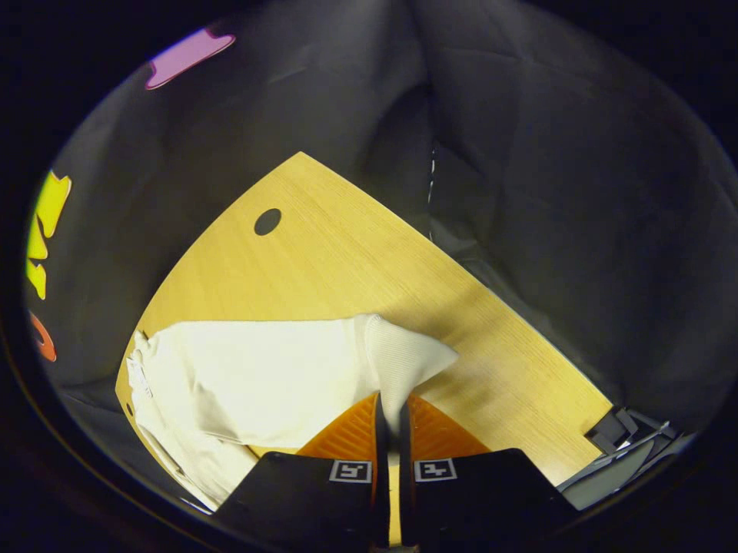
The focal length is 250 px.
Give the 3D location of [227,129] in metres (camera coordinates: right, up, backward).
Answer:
(-0.282, 0.320, -0.326)

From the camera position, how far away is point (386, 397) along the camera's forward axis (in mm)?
125

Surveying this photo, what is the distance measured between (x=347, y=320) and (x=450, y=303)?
116 mm

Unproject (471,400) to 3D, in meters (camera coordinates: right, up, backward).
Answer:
(0.101, -0.142, -0.200)

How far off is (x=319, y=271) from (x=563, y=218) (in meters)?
0.50

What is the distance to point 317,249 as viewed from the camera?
13.17 inches

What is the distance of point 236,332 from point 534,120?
63.3cm

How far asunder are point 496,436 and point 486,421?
0.03 meters

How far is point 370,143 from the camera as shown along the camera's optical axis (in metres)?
0.55

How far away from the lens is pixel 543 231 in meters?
0.47

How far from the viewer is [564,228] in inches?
15.68

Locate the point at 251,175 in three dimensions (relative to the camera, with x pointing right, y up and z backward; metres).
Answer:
(-0.264, 0.253, -0.455)

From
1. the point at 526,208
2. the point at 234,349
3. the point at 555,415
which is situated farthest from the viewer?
the point at 526,208

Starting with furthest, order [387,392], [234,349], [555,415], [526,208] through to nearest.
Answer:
[526,208], [234,349], [555,415], [387,392]

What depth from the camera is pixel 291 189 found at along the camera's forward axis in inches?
16.53

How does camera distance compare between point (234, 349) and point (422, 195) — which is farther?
point (422, 195)

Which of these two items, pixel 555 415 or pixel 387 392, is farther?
pixel 555 415

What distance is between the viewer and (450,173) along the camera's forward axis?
654 millimetres

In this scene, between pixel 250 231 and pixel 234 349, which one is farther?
pixel 250 231

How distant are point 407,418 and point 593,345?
0.79 metres

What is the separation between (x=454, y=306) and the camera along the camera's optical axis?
0.812 feet

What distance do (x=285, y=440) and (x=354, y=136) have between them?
679 millimetres

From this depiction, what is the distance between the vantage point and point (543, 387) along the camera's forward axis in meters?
0.18
